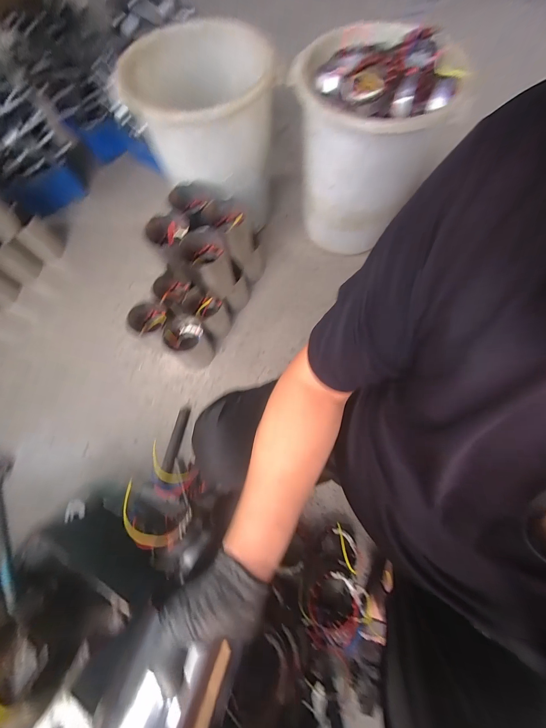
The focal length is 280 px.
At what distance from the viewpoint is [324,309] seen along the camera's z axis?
3.358 feet

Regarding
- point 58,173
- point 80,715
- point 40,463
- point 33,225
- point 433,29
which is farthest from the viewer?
point 58,173

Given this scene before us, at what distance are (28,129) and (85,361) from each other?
857mm

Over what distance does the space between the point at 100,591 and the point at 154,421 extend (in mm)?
452

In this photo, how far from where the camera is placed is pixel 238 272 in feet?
2.922

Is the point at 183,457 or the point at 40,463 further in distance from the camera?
the point at 40,463

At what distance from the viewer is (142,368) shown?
3.157 ft

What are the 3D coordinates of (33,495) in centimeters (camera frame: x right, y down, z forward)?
(-74.6, 41.1, 87.2)

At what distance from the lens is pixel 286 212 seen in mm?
1231

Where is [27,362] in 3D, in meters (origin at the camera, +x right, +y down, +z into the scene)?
(-0.879, -0.005, 1.002)

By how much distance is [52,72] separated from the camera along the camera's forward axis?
1065 millimetres

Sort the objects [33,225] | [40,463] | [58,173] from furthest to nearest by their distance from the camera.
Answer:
[58,173]
[33,225]
[40,463]

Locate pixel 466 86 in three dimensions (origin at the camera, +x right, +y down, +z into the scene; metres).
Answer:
(0.431, -0.618, 0.621)

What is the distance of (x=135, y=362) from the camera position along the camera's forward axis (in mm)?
973

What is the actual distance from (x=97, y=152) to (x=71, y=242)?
1.343 feet

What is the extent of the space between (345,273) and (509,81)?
574 mm

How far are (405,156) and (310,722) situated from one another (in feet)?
4.210

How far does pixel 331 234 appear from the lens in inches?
38.57

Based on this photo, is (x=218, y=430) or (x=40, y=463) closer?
(x=218, y=430)

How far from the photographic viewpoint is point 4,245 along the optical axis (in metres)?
0.968

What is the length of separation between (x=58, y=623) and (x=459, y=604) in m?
0.621

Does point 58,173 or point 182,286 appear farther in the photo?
point 58,173

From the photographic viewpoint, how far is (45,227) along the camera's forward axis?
1090mm
